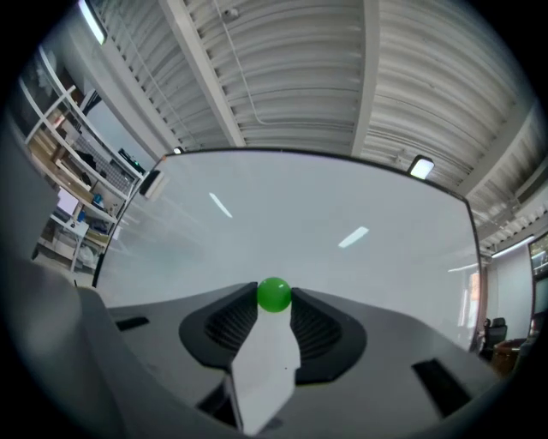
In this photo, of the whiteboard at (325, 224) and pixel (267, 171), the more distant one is pixel (267, 171).
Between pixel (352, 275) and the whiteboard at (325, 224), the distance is 94 mm.
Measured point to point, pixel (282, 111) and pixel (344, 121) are 673 mm apart.
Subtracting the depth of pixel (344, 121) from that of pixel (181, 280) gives -847 mm.
